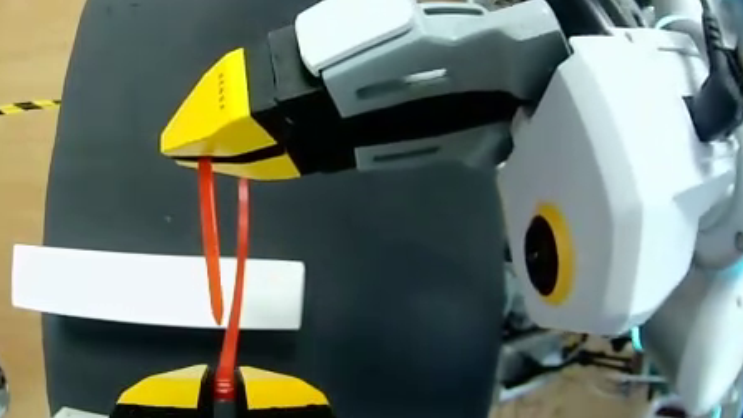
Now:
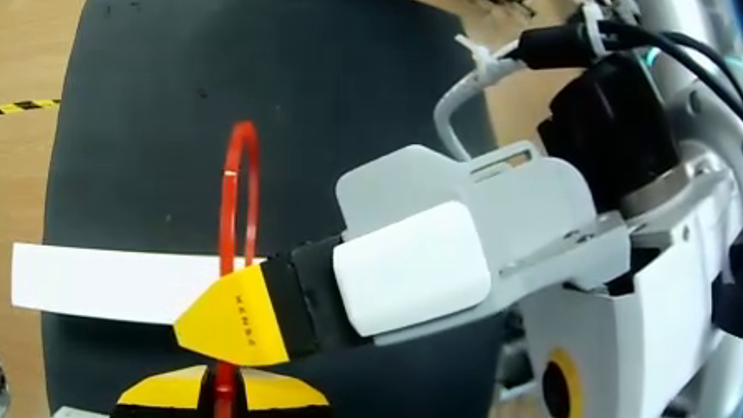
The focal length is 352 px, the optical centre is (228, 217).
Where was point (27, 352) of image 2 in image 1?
[27, 353]
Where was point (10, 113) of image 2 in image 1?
[11, 114]
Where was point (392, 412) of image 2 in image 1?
[391, 412]
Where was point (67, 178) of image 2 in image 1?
[67, 179]
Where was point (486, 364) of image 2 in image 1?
[485, 360]
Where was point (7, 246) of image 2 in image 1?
[8, 247]
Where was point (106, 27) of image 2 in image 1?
[106, 28]
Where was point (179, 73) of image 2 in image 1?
[179, 75]
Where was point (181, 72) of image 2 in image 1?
[181, 73]
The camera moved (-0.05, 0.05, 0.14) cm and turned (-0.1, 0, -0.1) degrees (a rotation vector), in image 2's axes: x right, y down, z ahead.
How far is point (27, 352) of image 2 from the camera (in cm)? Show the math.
Match in image 1: (27, 353)
Lens distortion: too large to triangulate
Estimated depth ~ 109.9 cm
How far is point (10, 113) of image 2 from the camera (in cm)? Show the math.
Match in image 1: (11, 114)
Lens distortion: too large to triangulate
Estimated depth ~ 120.1 cm
